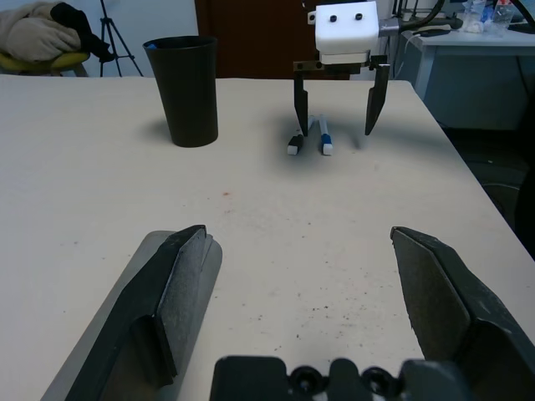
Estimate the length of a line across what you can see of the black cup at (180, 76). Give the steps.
Real span ~ 13.0 cm
Edge pixels: (180, 37), (182, 146)
Apparent span = sqrt((182 - 180)**2 + (146 - 37)**2) = 109 px
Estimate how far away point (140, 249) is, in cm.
21.7
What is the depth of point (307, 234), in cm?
26.3
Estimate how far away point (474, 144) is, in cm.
190.1
